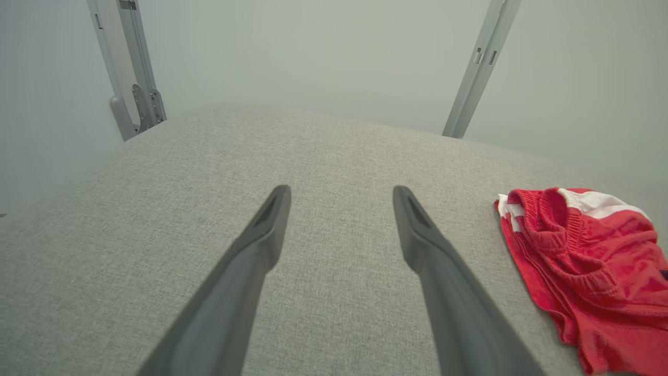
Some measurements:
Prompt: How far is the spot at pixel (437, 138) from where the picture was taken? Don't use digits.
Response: four hundred sixty-three millimetres

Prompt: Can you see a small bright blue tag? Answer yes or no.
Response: no

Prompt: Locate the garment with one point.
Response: (589, 261)

